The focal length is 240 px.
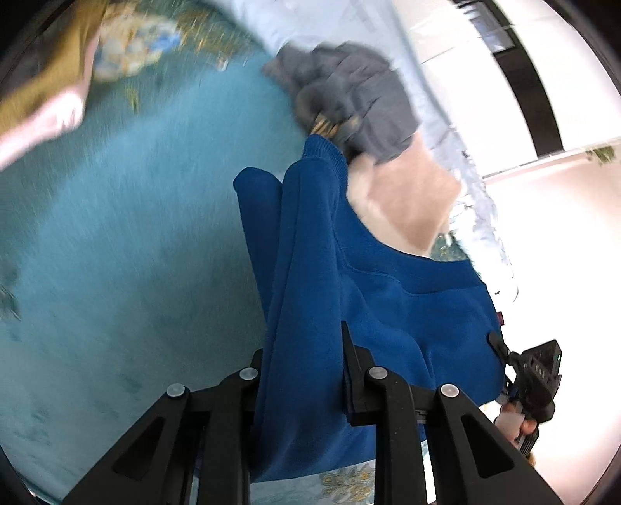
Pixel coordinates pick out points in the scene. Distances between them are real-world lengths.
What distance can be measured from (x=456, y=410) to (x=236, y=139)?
32.0cm

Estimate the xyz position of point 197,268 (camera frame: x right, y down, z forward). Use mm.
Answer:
(-110, 0, 216)

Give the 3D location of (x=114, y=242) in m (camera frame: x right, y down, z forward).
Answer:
(-0.183, -0.024, 0.167)

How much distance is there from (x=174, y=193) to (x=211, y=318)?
13.4 centimetres

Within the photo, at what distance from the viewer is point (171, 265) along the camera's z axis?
200 millimetres

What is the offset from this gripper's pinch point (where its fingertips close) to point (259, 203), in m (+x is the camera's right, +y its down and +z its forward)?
(-0.031, -0.075, 0.015)

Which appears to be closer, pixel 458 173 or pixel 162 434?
pixel 162 434

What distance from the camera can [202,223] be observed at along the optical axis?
224mm

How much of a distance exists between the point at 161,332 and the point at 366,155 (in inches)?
14.05

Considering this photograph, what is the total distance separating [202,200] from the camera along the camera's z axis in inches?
8.90

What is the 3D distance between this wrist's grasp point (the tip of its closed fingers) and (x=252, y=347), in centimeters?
13.3

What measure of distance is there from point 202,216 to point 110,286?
119mm

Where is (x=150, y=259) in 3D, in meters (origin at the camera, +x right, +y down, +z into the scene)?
(-0.149, -0.008, 0.189)

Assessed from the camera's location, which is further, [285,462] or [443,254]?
[443,254]

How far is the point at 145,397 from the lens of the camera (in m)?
0.161

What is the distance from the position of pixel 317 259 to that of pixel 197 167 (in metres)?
0.202

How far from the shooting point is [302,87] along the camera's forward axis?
32.5 cm

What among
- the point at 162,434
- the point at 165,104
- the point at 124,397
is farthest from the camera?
the point at 165,104

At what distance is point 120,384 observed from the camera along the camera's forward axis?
14.8 cm

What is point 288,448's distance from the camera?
64mm

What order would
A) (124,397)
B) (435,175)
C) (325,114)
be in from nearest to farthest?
(124,397)
(325,114)
(435,175)

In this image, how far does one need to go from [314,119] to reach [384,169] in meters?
0.140

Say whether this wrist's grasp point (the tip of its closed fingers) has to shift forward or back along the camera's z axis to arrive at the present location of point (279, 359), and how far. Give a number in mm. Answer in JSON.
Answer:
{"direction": "back", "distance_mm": 50}

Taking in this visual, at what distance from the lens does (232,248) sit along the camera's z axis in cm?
24.1

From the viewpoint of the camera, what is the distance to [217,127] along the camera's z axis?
0.243m

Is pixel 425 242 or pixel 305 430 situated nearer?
pixel 305 430

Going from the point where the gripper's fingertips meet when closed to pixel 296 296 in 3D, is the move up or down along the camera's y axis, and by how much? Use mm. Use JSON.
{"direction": "up", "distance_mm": 23}
